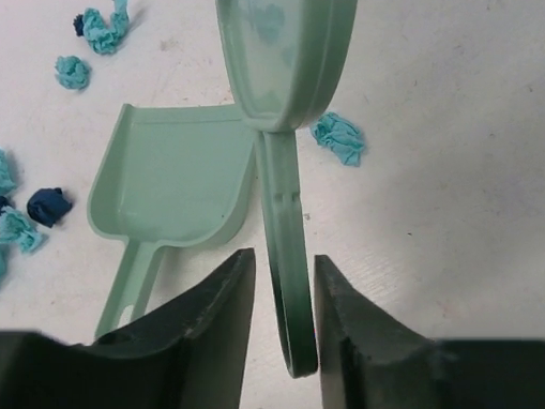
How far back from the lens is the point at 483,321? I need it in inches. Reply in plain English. The camera is separated from the point at 483,321 by 9.2 in.
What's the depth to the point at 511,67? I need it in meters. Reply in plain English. The camera is separated from the point at 511,67 by 0.266 m.
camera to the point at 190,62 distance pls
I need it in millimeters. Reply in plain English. Measured from the camera, the point at 190,62 is 380 mm away.
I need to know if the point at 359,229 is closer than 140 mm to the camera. No.
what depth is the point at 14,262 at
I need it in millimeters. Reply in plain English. The z-distance from the camera to the point at 14,262 is 403 mm.
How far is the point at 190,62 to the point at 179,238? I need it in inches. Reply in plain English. The point at 179,238 lies at a distance from the point at 190,62 of about 6.2 in.
